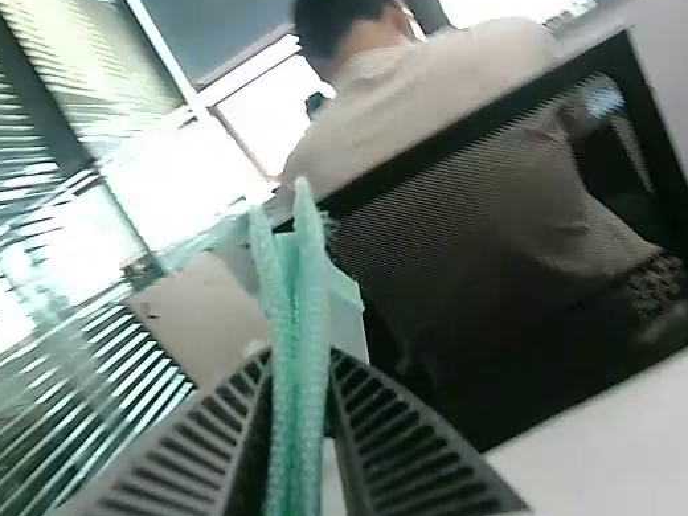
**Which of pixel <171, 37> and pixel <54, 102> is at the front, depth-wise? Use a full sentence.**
Measured from the camera, the closer of pixel <171, 37> and pixel <54, 102> is pixel <54, 102>.

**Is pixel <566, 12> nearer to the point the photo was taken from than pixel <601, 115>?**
nope

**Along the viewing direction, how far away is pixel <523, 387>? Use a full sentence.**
Pixel <523, 387> has a depth from the camera of 75.6 centimeters.

